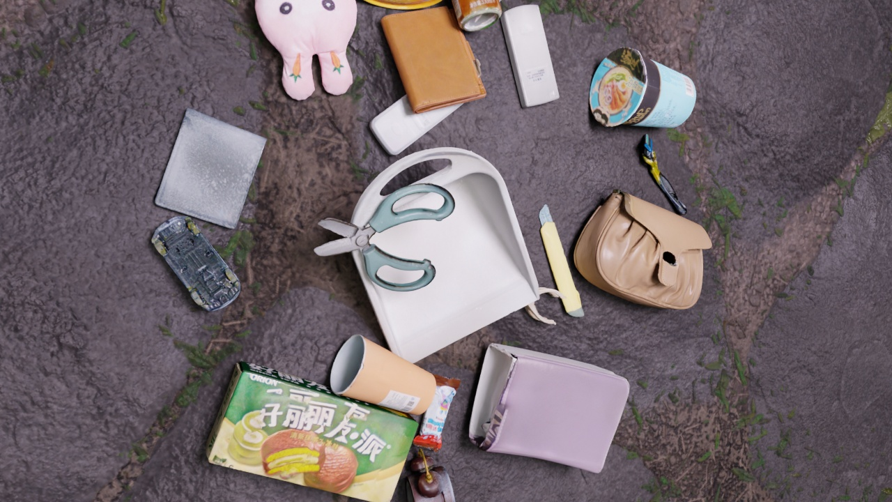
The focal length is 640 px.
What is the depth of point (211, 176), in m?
0.75
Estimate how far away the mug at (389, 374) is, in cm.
82.4
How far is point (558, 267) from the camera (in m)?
0.93
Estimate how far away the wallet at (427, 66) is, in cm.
82.4
